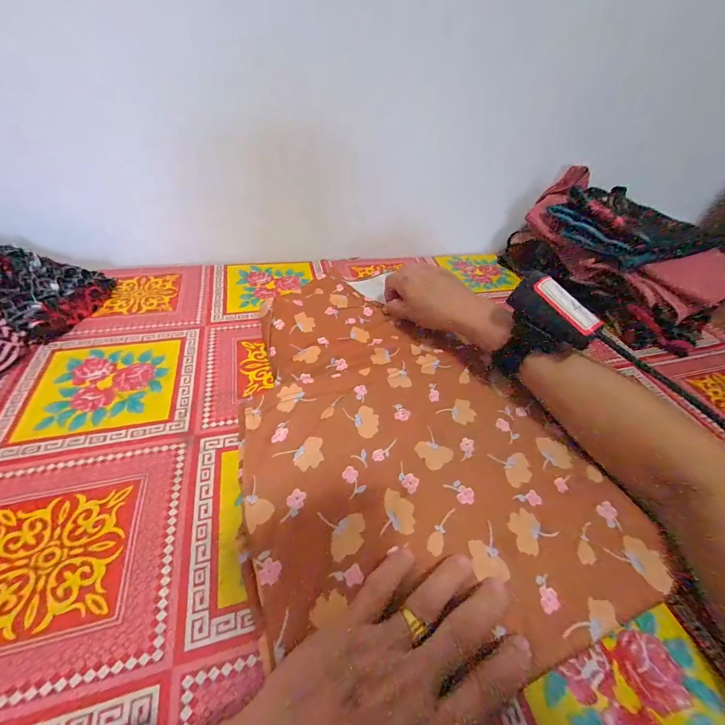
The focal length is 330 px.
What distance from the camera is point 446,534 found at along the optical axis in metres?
0.237

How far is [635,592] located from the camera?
0.213 m

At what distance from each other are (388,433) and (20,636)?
0.837ft

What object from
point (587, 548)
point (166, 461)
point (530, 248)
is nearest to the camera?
point (587, 548)

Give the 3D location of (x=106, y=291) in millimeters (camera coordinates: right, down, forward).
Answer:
(-305, -85, 395)

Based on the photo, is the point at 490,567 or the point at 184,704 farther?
the point at 490,567

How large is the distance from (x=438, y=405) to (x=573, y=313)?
0.134 metres

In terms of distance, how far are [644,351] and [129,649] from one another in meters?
0.571

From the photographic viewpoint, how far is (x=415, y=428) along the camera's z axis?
294 millimetres

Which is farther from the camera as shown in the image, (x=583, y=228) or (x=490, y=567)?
(x=583, y=228)

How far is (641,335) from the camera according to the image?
417mm

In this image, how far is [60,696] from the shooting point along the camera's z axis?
17.3 cm

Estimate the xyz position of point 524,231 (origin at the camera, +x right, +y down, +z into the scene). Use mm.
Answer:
(250, -201, 509)

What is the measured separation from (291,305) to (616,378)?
327 millimetres

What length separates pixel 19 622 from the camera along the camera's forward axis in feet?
0.626

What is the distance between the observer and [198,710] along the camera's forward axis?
17.4 centimetres

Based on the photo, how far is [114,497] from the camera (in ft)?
0.794

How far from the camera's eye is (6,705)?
169 millimetres

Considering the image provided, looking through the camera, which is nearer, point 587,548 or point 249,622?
point 249,622

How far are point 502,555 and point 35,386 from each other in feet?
1.378

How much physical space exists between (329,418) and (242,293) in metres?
0.232

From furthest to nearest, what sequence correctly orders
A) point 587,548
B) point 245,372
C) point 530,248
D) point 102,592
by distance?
1. point 530,248
2. point 245,372
3. point 587,548
4. point 102,592

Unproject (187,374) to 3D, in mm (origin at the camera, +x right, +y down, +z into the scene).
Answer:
(-173, 12, 328)
